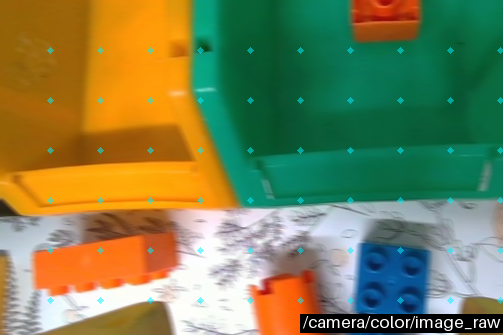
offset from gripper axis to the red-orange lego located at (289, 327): 0.01 metres left, 0.06 metres down.
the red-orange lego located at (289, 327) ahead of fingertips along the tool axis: 0.06 metres.
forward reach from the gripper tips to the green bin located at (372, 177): 0.07 metres.
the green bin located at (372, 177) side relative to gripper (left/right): Right.
